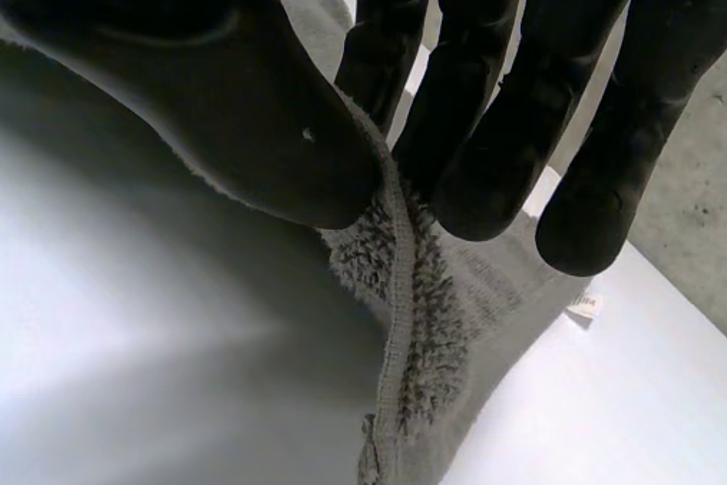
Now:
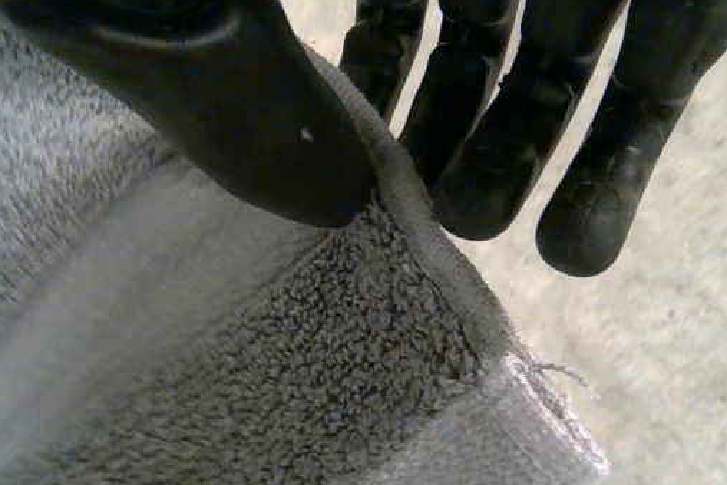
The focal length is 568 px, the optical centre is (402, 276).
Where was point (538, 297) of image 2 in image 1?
out of view
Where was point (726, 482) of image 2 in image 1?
out of view
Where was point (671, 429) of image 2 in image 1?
out of view
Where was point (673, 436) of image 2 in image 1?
out of view
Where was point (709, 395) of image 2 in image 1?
out of view
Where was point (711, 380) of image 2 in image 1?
out of view
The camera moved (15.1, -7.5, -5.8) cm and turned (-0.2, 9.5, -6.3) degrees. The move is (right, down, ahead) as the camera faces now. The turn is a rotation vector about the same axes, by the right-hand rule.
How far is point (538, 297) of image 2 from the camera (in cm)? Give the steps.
Same point in image 1: out of view, so can't triangulate
Depth ≈ 64.4 cm
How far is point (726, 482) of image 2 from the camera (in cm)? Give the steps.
Same point in image 1: out of view, so can't triangulate
Depth ≈ 57.2 cm
